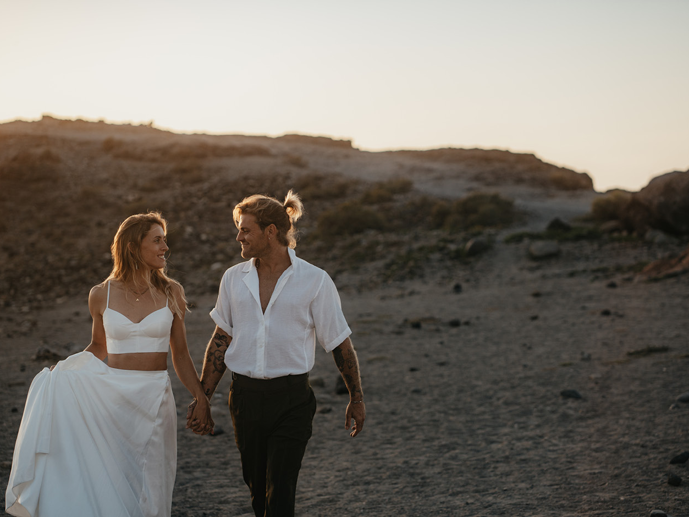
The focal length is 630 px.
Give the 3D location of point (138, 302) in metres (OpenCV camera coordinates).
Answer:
(-1.05, 0.22, 3.27)

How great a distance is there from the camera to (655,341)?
8461mm

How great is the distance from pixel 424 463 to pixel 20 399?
4.71 m

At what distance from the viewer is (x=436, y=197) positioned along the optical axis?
1004 inches

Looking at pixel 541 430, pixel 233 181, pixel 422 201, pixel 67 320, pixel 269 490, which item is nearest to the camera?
pixel 269 490

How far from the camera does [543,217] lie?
71.7ft

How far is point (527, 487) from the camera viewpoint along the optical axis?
14.7 ft

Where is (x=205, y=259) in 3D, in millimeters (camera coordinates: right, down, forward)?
(-3923, 23, 17947)

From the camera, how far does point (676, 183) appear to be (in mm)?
15459

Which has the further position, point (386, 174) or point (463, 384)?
point (386, 174)

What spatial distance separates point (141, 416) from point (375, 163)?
1551 inches

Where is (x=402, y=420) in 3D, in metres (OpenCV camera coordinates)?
(0.59, 1.64, 6.38)

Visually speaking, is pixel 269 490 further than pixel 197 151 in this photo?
No

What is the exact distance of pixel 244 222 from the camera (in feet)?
10.1

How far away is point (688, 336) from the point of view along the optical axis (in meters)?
8.46

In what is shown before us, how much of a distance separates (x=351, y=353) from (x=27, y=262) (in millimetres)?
17304

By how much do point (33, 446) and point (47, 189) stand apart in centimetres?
2431

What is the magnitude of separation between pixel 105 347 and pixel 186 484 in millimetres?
1984

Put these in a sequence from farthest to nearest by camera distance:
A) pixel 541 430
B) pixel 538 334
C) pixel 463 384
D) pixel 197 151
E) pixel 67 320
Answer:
pixel 197 151
pixel 67 320
pixel 538 334
pixel 463 384
pixel 541 430

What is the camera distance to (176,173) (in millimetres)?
28711

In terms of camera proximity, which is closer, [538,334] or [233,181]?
[538,334]

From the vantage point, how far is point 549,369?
778 centimetres

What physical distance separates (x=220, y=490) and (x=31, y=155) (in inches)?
1038
